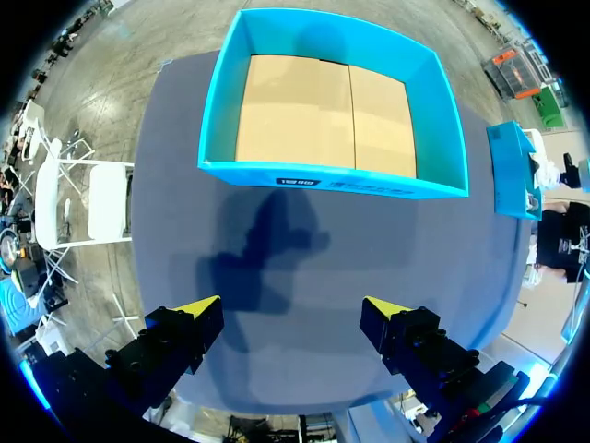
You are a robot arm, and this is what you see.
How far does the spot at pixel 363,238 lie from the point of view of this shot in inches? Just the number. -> 13.5
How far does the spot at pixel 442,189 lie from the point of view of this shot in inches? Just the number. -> 7.9
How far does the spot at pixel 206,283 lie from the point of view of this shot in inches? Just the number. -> 13.0
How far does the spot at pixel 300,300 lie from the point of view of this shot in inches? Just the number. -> 13.6
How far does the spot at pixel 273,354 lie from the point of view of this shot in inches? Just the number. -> 13.9
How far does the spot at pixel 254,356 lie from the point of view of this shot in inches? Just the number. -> 13.8
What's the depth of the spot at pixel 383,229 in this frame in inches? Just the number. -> 13.6
